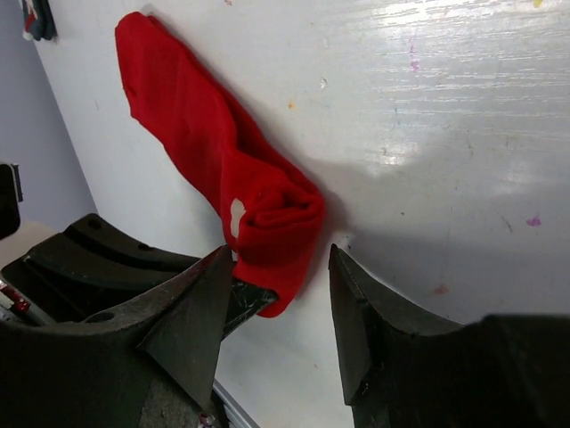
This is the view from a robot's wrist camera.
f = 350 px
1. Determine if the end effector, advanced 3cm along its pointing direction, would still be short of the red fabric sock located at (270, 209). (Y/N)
N
